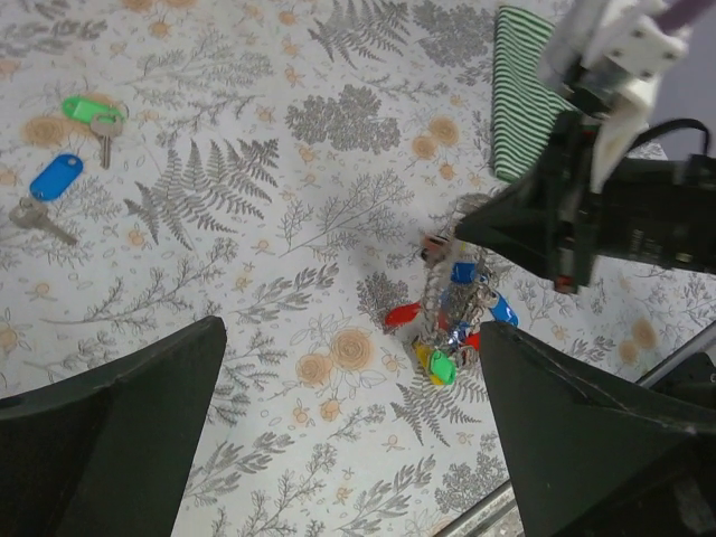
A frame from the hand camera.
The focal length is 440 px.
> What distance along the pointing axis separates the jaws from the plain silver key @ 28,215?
The forward distance from the fingertips along the tool axis to the plain silver key @ 28,215 is 17.7cm.
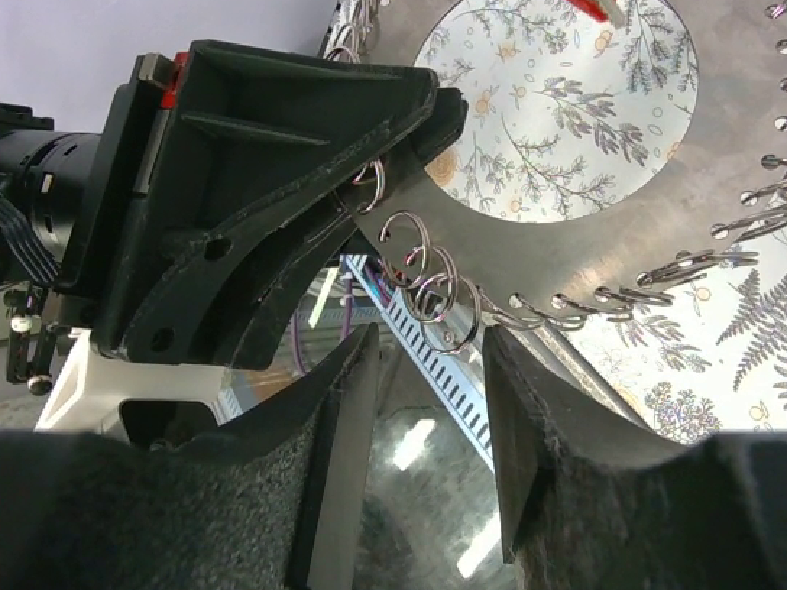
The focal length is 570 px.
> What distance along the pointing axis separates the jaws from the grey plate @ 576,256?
The forward distance from the fingertips along the tool axis to the grey plate @ 576,256 is 1.7cm.
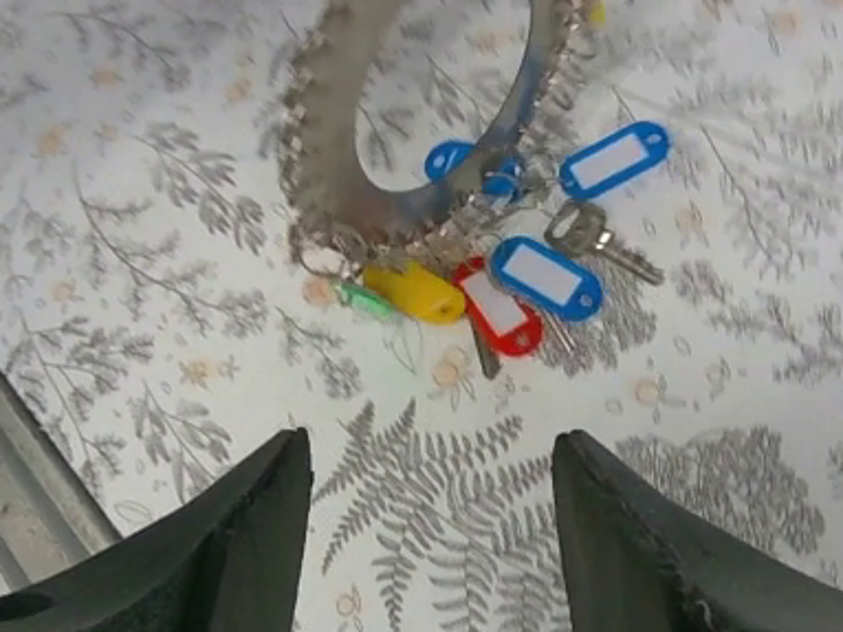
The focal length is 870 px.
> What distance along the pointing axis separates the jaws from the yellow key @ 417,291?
The forward distance from the fingertips along the tool axis to the yellow key @ 417,291 is 15.3cm.
